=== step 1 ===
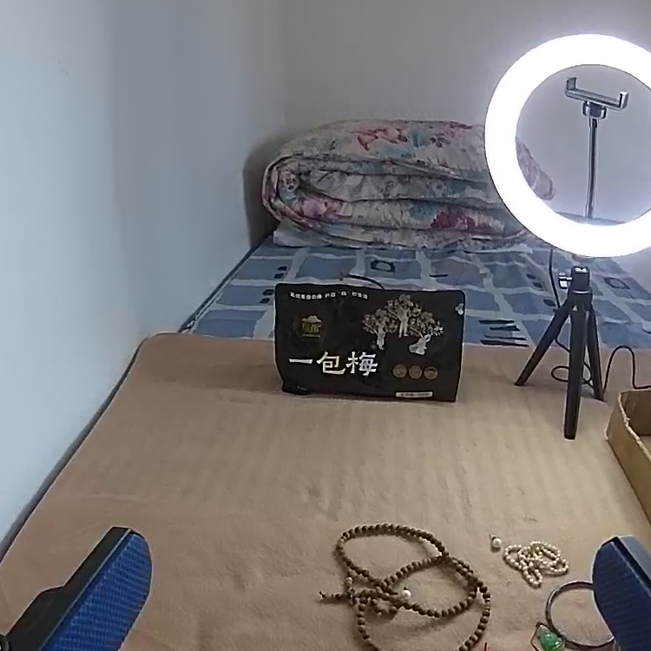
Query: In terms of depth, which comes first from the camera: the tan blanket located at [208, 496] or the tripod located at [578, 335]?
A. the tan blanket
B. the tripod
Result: A. the tan blanket
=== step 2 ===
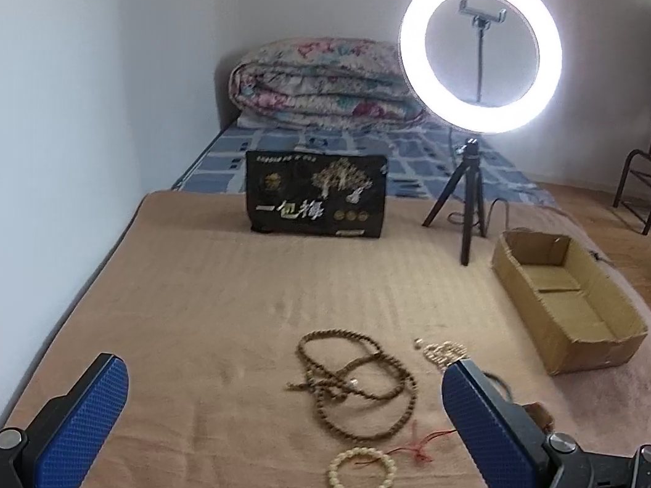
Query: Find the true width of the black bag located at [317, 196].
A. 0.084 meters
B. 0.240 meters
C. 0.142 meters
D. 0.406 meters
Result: C. 0.142 meters
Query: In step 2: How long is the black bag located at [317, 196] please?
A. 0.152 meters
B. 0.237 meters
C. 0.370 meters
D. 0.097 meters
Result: B. 0.237 meters
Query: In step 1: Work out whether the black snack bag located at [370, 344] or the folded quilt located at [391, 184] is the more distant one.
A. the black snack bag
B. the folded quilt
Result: B. the folded quilt
